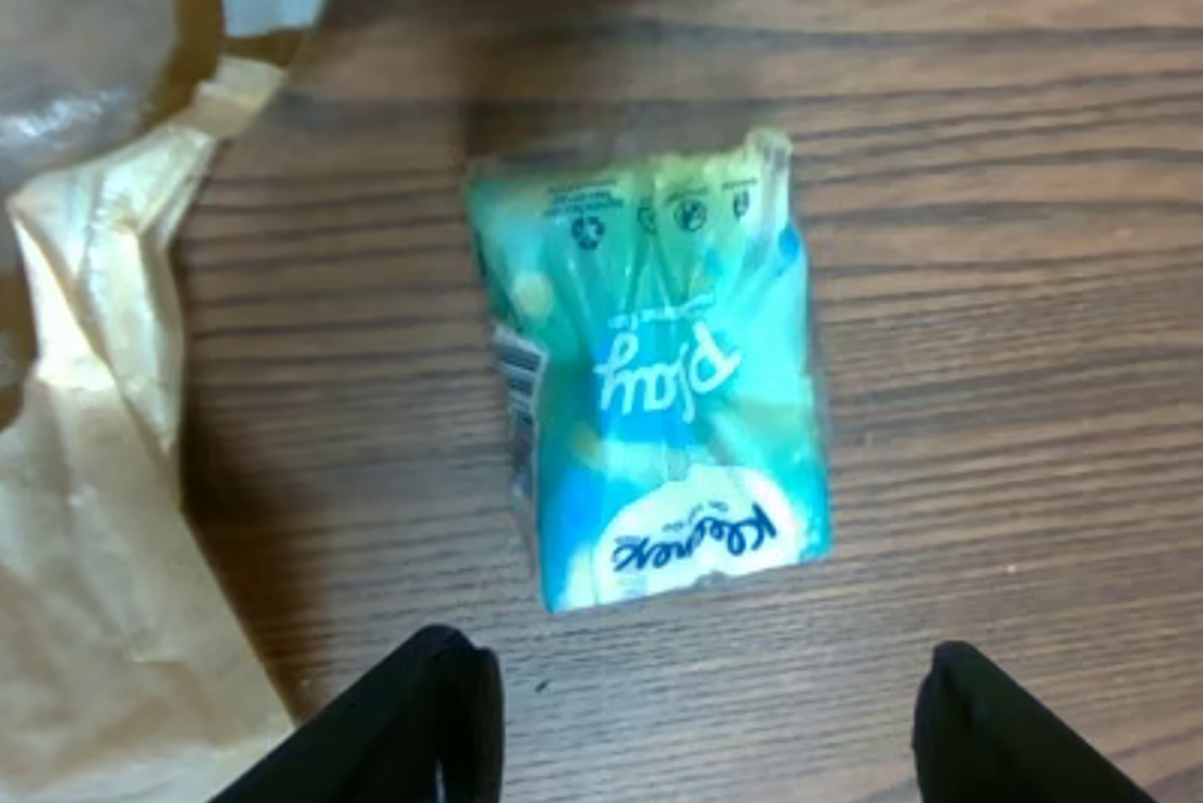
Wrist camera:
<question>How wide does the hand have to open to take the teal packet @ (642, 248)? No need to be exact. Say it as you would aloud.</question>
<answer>Forty-eight millimetres</answer>
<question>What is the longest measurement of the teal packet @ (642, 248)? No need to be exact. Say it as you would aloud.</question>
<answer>Seventy millimetres</answer>
